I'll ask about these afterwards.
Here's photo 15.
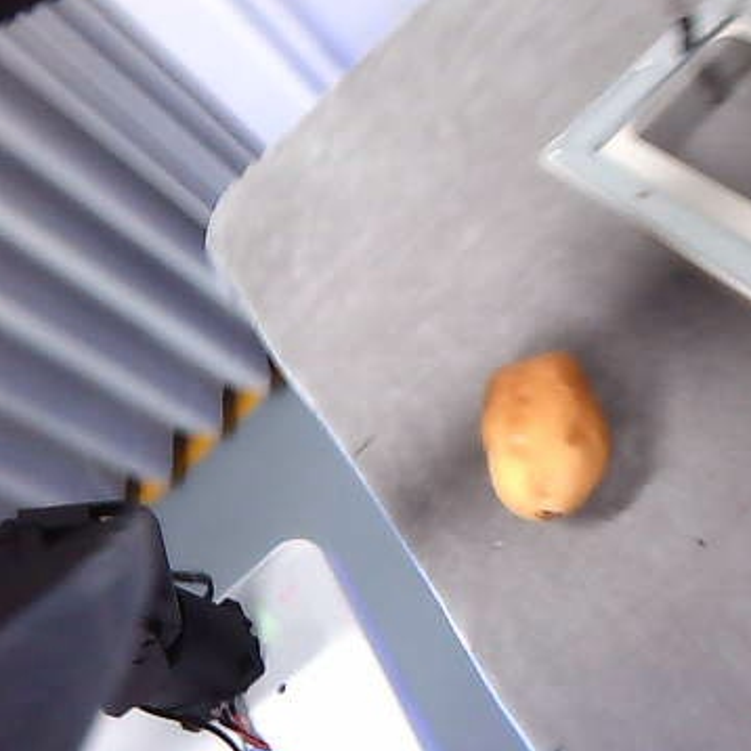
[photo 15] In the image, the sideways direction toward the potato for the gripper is right.
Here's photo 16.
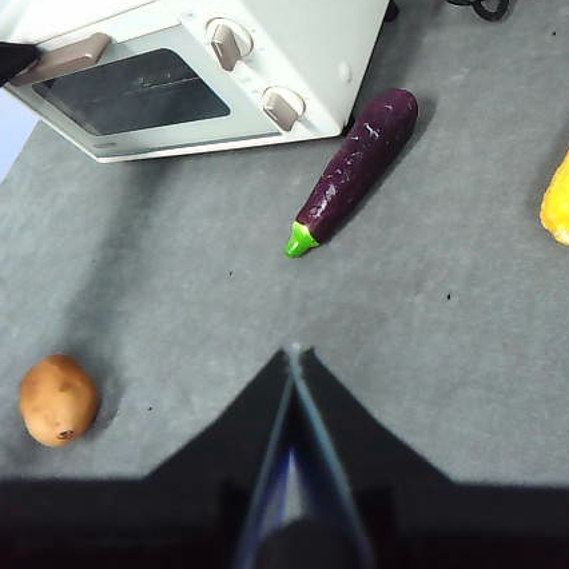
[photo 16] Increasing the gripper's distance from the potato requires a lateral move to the right.
